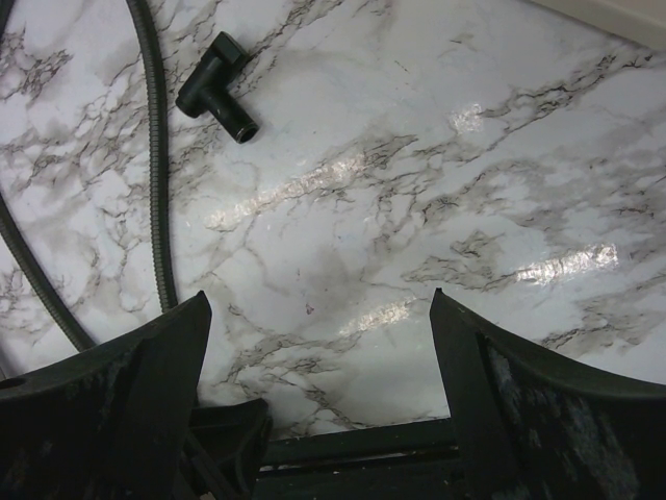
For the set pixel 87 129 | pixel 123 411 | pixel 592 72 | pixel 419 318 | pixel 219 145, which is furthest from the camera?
pixel 87 129

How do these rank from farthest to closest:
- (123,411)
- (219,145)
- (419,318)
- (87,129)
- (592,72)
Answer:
(87,129)
(219,145)
(419,318)
(592,72)
(123,411)

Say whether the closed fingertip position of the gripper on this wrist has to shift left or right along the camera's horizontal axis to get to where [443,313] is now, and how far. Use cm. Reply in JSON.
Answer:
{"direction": "right", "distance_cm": 4.1}

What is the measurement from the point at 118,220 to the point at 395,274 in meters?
0.256

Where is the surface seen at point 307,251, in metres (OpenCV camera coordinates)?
(-0.022, 0.000, 0.322)

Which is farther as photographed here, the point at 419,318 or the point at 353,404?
the point at 353,404

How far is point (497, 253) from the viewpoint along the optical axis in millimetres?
281

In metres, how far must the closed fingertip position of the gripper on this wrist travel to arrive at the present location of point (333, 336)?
0.185

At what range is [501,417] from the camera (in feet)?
0.285

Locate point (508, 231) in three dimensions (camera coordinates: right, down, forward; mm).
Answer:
(117, -14, 276)

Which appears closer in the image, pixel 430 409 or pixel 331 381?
pixel 430 409

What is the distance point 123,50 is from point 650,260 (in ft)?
1.386

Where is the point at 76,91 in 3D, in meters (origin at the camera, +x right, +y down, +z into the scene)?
(-0.230, -0.143, 0.358)

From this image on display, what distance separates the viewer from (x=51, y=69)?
36.1cm

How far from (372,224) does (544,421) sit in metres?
0.239

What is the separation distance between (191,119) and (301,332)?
0.195 meters

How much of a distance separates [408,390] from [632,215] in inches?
7.67

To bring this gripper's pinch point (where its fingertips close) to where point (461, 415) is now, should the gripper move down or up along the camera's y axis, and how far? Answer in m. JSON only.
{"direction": "down", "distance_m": 0.026}

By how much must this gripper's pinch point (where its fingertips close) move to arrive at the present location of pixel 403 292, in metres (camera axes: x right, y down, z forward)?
(0.056, 0.010, 0.156)

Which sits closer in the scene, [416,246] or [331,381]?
[416,246]

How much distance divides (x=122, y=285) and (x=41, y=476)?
351 mm

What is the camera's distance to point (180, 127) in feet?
1.096

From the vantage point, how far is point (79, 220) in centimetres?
38.3

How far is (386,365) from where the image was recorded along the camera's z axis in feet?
1.048

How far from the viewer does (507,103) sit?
262 millimetres

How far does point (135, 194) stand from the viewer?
359mm

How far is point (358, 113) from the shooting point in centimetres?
29.1
